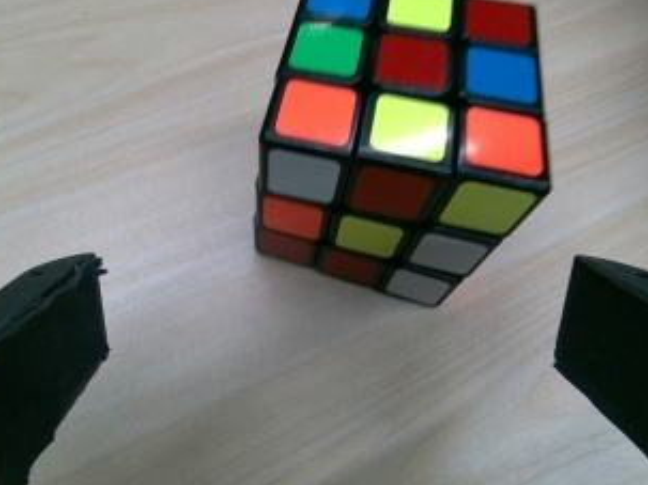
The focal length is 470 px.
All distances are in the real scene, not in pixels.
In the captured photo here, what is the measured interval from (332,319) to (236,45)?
0.118 meters

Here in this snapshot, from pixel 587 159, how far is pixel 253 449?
14.6 centimetres

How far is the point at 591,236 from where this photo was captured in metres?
0.153

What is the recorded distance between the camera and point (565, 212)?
157 millimetres

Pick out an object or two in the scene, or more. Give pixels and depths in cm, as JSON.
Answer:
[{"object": "cube", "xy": [403, 139], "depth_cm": 9.1}]

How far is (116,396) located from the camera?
0.387 feet

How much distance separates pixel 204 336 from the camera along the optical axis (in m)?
0.128

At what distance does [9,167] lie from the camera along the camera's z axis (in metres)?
0.147

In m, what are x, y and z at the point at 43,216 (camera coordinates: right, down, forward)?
(-0.089, -0.008, 0.140)

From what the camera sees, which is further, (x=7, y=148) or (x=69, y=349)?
(x=7, y=148)

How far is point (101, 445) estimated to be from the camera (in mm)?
112

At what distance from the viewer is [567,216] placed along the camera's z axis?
0.512 feet

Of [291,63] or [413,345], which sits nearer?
[291,63]

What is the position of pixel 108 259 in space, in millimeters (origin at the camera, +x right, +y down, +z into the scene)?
(-65, 5, 135)

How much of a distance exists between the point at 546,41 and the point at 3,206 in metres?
0.213

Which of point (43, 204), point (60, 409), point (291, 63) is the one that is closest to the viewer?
point (60, 409)

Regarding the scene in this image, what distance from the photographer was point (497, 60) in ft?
0.336

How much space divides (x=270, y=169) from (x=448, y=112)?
3.8 cm
